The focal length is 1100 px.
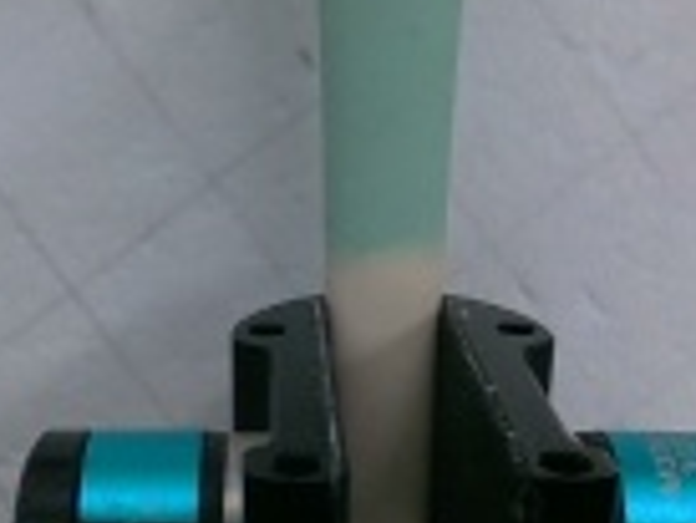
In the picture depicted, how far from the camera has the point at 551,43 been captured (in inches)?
4.82

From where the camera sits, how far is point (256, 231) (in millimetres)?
119

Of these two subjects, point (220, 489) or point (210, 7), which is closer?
point (220, 489)

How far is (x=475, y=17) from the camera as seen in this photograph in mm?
122

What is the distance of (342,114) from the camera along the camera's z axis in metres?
0.099

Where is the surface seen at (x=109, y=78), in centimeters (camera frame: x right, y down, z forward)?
(-2.6, -2.0, 11.9)

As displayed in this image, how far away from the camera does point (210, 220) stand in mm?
120

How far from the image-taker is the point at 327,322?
99mm

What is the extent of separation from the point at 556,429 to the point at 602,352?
0.043 metres

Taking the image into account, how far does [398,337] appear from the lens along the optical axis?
9.9 centimetres

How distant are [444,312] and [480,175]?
0.026 meters

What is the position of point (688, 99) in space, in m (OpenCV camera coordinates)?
(0.037, -0.017, 0.124)

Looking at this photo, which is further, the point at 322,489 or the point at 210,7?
the point at 210,7

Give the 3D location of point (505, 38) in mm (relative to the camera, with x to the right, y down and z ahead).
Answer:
(17, -24, 122)

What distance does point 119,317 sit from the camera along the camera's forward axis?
0.389ft

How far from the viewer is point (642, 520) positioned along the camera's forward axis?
80mm

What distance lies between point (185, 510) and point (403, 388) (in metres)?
0.027

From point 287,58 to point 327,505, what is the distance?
5.9 cm

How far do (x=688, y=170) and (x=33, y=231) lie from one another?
2.82 inches

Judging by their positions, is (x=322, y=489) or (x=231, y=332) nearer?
(x=322, y=489)
